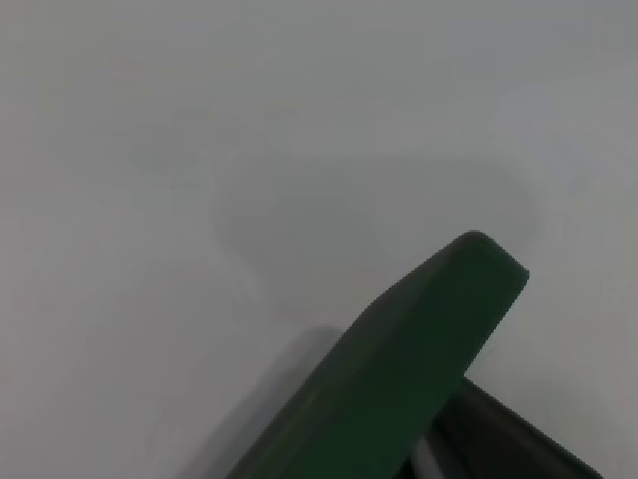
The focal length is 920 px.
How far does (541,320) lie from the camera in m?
0.281

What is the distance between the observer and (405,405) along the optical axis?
172 mm

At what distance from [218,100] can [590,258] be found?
130mm

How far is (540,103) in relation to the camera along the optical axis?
0.327m

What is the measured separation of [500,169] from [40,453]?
169mm

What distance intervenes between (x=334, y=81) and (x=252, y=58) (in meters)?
0.030

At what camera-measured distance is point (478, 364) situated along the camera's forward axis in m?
0.270

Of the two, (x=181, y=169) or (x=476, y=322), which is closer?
(x=476, y=322)

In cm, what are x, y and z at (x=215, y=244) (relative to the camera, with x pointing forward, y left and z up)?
(27.7, 3.1, -0.2)

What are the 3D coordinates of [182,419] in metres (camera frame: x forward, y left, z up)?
(0.248, 0.036, -0.048)

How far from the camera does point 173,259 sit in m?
0.272

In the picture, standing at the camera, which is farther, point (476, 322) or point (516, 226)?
point (516, 226)

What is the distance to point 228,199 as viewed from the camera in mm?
286

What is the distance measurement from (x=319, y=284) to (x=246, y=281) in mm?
22

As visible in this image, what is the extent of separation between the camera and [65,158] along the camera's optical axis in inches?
11.21

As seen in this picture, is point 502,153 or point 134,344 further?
point 502,153

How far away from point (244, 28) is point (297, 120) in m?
0.044

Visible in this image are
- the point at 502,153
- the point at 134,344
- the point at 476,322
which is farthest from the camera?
the point at 502,153

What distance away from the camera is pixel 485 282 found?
0.191m

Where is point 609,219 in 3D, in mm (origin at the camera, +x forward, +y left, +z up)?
(305, -95, 7)

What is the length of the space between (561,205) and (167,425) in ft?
0.479

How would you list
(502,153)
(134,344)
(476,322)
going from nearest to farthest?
(476,322) < (134,344) < (502,153)

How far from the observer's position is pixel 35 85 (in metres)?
0.297
